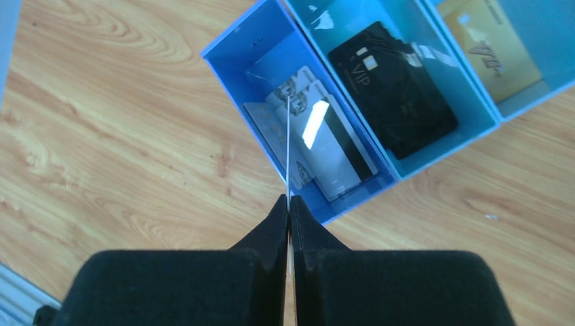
What's the z-distance of the black card located at x=392, y=88 from the camera? [cm] Round it.
=> About 26 cm
Estimate depth: the gold card located at x=488, y=41. [cm] Round it.
=> About 24 cm
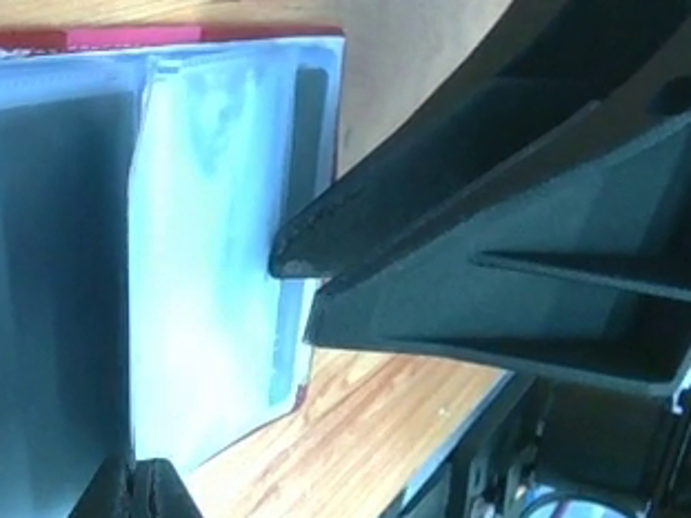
What's the z-distance of the spot at x=389, y=214 from the camera? [cm] Round it.
=> About 24 cm
Estimate depth: the spot at x=341, y=114. [cm] Round it.
=> About 25 cm
